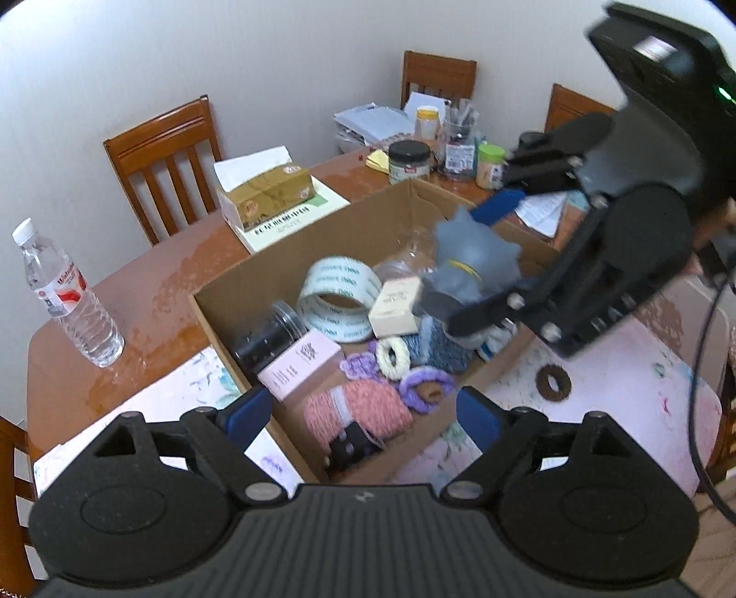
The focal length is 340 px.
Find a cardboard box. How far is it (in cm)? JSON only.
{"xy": [282, 187], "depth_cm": 48.5}
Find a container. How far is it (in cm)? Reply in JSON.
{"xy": [410, 156], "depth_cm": 51.2}
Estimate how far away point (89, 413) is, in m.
0.32
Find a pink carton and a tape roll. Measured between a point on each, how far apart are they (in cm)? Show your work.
Pink carton: pixel (313, 358), depth ≈ 32.4 cm
Tape roll: pixel (338, 277), depth ≈ 31.8 cm
Gap in the image plane ≈ 8.1 cm
Depth gap = 32.4 - 31.8 = 0.6 cm
Straight-line distance = √(gap in the image plane² + depth gap²) = √(8.1² + 0.6²) = 8.1 cm
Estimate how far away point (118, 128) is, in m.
0.79
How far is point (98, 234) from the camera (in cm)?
92.7
